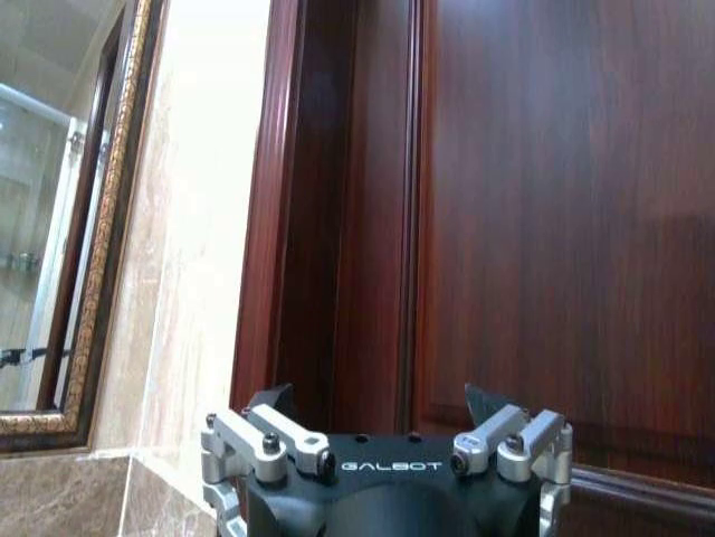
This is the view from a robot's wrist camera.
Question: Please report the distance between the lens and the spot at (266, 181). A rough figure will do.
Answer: 497 mm

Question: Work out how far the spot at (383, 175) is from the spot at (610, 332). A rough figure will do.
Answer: 312 mm

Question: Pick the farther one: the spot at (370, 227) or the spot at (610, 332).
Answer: The spot at (370, 227)

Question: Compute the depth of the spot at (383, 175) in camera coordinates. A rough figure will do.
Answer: 518 mm

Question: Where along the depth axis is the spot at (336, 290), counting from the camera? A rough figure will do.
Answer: 541 mm

